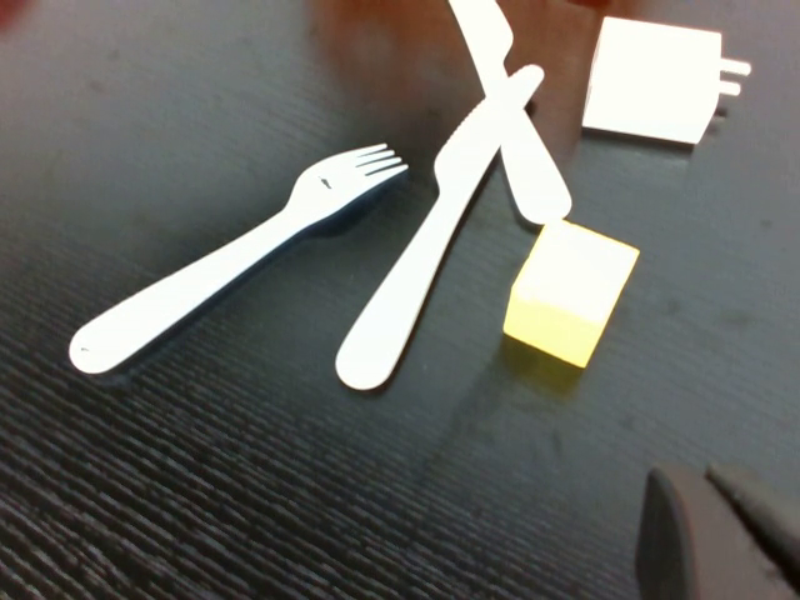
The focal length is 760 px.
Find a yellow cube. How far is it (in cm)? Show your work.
Location: (576, 271)
Opposite edges: (539, 348), (593, 233)
Span in the image = sqrt((593 - 539)^2 + (348 - 233)^2) = 127 px
Physical span ≈ 4.7 cm
Distance from the camera = focal length * physical span / span in the image = 760 * 4.7 / 127 = 28.1 cm
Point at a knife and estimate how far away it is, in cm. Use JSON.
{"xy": [370, 350], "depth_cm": 29.0}
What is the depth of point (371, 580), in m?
0.253
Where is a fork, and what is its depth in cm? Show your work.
Location: (329, 186)
Opposite edges: (72, 362), (386, 148)
Span in the image = sqrt((386 - 72)^2 + (362 - 148)^2) = 380 px
Physical span ≈ 15.7 cm
Distance from the camera = focal length * physical span / span in the image = 760 * 15.7 / 380 = 31.4 cm
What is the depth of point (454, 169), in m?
0.329
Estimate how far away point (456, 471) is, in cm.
27.0
